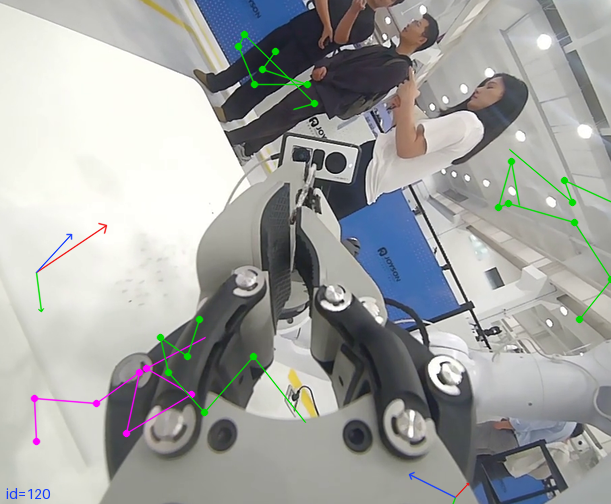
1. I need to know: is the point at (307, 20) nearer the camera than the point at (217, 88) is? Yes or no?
Yes
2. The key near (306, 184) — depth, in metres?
0.15 m
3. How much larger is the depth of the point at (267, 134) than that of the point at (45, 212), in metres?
1.92 m
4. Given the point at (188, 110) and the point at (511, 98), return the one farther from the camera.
The point at (511, 98)
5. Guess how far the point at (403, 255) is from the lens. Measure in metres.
3.31 m
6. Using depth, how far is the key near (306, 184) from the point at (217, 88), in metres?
2.65 m
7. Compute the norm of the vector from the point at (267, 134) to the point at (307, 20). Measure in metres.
0.84 m
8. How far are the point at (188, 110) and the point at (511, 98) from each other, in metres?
1.29 m
